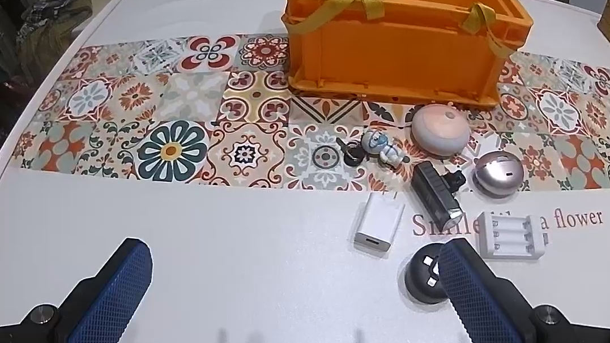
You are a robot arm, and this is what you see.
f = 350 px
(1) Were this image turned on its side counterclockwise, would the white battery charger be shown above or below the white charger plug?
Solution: above
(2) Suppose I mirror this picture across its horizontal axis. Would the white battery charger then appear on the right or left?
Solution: right
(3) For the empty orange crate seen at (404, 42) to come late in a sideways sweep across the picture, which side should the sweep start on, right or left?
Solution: left
